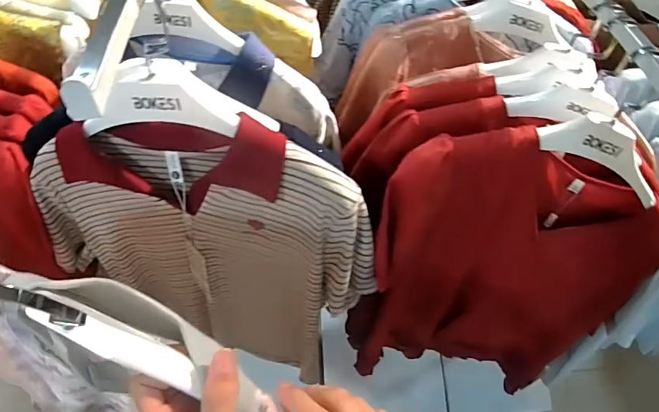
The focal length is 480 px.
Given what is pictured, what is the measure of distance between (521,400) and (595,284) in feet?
3.772

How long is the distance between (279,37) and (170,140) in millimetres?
250

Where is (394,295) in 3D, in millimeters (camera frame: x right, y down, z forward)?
(91, 120, 652)

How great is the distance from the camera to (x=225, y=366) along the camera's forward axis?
0.866 ft

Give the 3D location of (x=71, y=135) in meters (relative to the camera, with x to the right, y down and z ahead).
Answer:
(-0.278, -0.091, 0.475)

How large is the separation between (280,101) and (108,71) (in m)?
0.303

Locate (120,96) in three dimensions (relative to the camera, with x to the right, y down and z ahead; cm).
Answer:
(-19.7, -11.6, 43.3)

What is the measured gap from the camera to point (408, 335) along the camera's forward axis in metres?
0.774

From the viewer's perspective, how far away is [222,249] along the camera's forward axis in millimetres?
612

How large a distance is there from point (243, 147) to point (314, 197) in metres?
0.086

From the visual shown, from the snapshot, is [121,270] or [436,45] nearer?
[436,45]

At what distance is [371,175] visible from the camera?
0.567m

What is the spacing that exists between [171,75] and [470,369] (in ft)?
5.029

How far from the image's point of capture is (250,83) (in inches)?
22.51

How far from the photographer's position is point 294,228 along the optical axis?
527 millimetres

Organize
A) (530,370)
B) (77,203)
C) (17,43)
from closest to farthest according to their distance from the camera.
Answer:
(77,203) < (17,43) < (530,370)

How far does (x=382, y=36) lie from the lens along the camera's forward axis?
0.634 m

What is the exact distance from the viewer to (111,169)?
495 mm

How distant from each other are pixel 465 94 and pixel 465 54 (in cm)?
15.1

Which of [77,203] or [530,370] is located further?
[530,370]

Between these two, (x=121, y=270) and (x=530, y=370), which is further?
(x=530, y=370)

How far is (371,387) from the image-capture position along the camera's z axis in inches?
64.39

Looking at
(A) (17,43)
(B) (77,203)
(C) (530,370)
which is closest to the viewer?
(B) (77,203)
